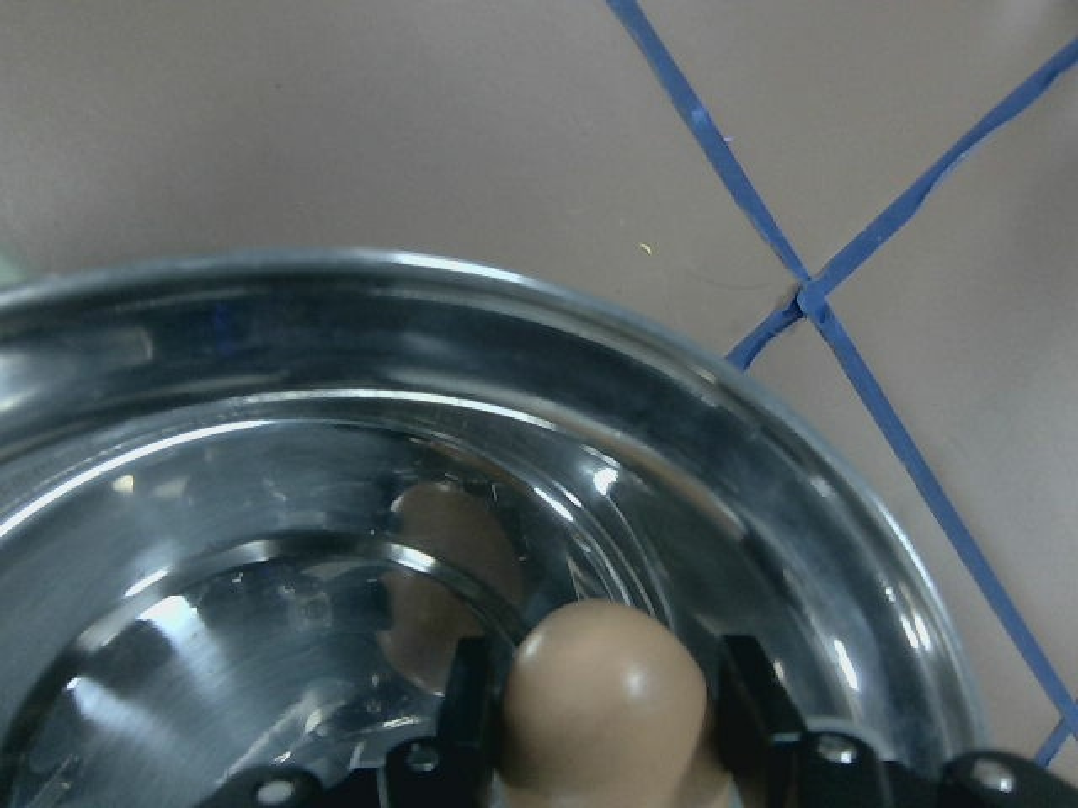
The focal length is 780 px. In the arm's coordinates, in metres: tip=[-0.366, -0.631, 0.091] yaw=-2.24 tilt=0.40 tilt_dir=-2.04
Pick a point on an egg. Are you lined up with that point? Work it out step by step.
Egg: pixel (603, 699)
Where the gripper would land: (603, 686)
Error right in the image ≈ -0.011 m
Error up in the image ≈ 0.007 m
Image right, in the arm's axes = (cos(yaw), sin(yaw)) = (cos(-2.24), sin(-2.24)) = (-0.620, -0.784)
Image up, in the arm's axes = (-sin(yaw), cos(yaw)) = (0.784, -0.620)
Move = error right × image right + error up × image up = -0.011 × (-0.620, -0.784) + 0.007 × (0.784, -0.620) = (0.012, 0.004) m
Target = tip + move = (-0.366, -0.631) + (0.012, 0.004) = (-0.354, -0.627) m
Distance to move = √(0.012² + 0.004²) = 0.013 m
Lined up (within 0.02 m)? 0.013 < 0.02, so yes
